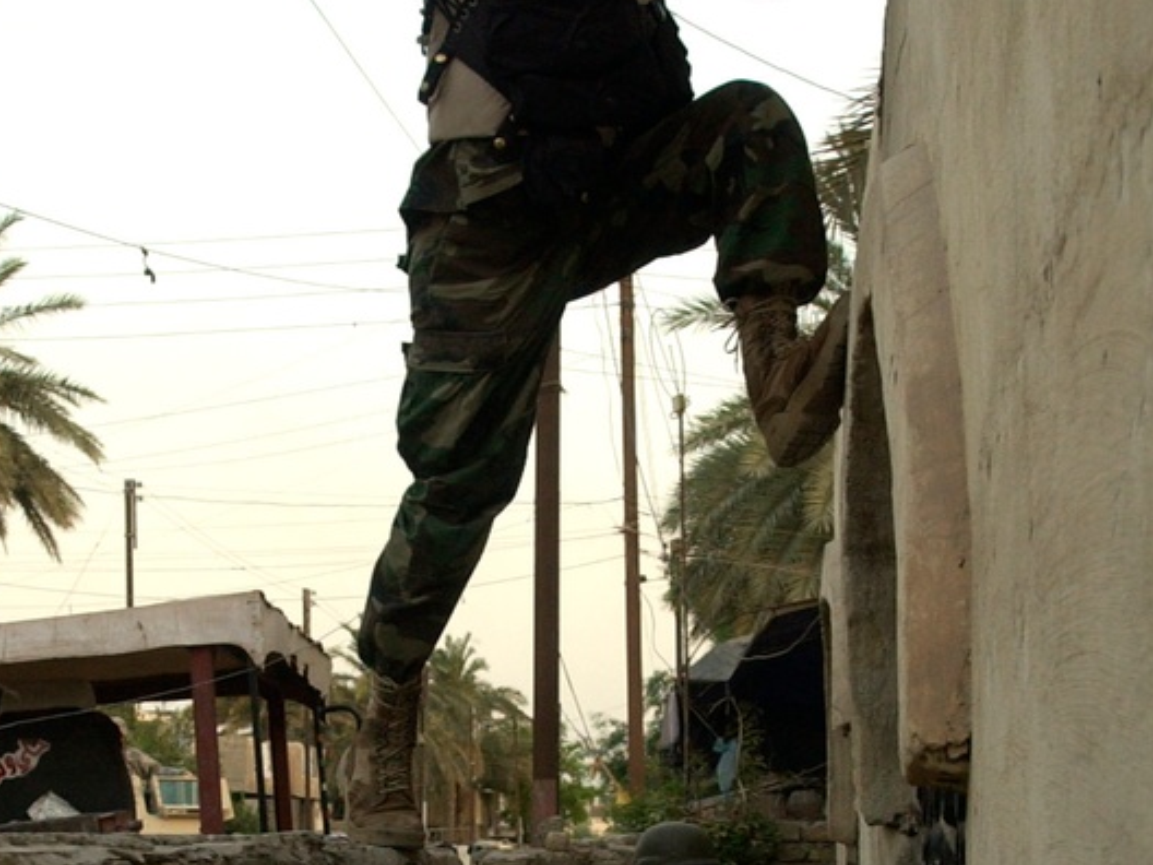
Question: dist point x=516, y=263 to the camouflage trousers at x=520, y=315 in m? Format: JSON
Answer: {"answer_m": 0.08}

Question: Is the camouflage trousers at x=520, y=315 out past 9.6 metres from the camera? Format: JSON
Answer: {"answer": false}

Question: Point x=516, y=263: more than 9 metres from the lens or not? Format: JSON
Answer: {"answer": false}

Question: What depth does the camera see point x=466, y=448 at in m? Format: JSON
Answer: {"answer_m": 4.46}

